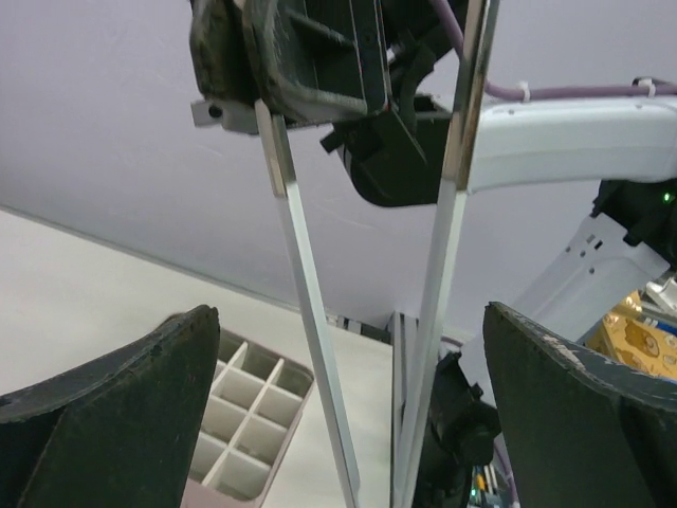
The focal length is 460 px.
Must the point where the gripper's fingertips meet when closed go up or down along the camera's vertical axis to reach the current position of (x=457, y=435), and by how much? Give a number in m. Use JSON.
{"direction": "down", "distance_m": 0.155}

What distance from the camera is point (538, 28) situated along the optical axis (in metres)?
0.569

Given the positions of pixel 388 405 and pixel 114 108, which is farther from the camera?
pixel 114 108

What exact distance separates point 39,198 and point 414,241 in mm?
612

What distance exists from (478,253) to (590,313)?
0.341m

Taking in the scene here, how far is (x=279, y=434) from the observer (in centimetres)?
43.5

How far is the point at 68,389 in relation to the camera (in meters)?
0.083

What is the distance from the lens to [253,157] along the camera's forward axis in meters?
0.693

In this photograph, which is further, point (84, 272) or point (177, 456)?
point (84, 272)

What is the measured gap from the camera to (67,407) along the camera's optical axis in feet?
0.238

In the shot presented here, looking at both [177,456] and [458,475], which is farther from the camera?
[458,475]

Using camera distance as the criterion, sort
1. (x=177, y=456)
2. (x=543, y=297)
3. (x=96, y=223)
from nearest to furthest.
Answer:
1. (x=177, y=456)
2. (x=543, y=297)
3. (x=96, y=223)

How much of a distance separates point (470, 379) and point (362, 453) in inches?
6.40

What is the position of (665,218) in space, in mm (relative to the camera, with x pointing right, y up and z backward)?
(248, 27, -334)

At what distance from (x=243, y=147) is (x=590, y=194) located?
1.707ft

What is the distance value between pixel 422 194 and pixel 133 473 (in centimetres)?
22.4

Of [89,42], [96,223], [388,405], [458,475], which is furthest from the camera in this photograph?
[96,223]

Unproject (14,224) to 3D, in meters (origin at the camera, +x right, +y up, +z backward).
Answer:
(-0.455, 0.041, -0.655)

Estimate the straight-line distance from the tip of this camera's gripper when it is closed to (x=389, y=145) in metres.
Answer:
0.139

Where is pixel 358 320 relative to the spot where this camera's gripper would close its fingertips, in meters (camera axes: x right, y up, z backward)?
(0.031, -0.096, -0.649)

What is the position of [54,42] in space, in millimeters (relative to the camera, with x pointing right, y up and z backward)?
(-395, 294, -649)

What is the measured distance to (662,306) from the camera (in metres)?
1.158

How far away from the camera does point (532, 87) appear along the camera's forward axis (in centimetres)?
59.9

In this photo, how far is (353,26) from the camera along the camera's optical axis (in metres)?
0.167

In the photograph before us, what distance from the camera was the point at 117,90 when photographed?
0.669m

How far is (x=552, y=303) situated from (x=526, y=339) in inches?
12.44

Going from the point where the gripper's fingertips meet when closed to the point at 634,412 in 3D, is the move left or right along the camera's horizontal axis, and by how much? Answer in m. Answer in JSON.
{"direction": "right", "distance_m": 0.041}
